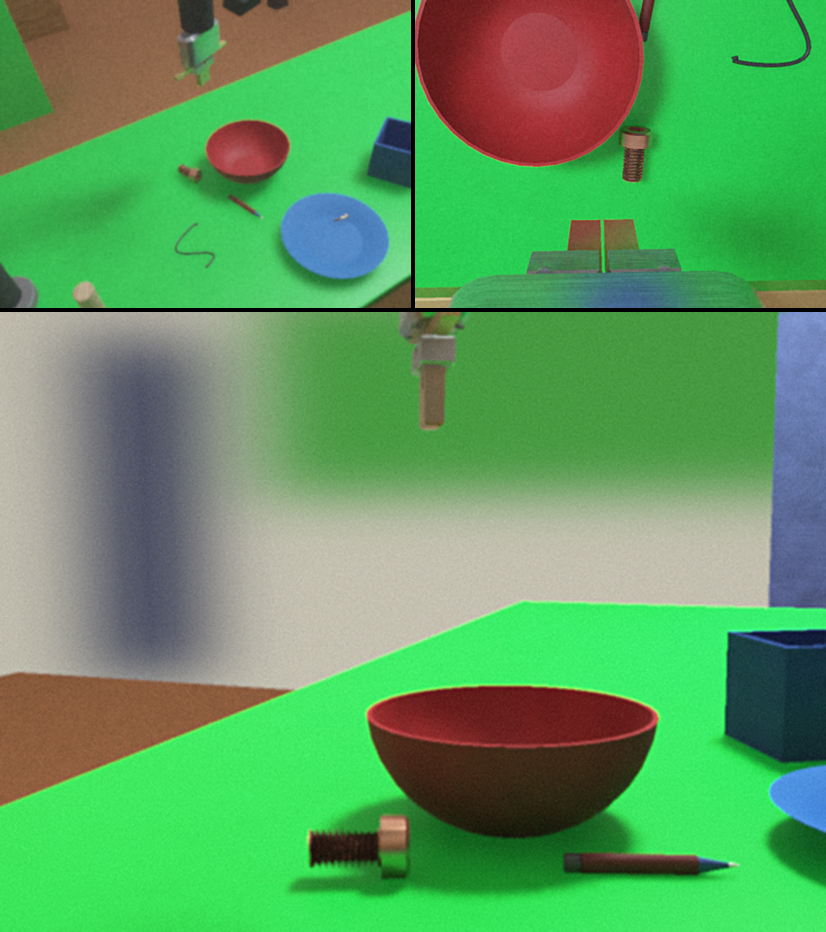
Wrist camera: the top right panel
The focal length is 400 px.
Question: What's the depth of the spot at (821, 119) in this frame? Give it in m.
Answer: 0.393 m

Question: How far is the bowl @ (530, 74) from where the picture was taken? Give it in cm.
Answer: 35.3 cm

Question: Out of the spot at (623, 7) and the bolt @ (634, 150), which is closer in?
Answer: the spot at (623, 7)

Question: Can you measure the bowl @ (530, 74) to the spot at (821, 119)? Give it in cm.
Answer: 28.1 cm

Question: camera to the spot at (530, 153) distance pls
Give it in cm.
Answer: 33.1 cm

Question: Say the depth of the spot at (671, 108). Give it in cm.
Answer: 37.8 cm

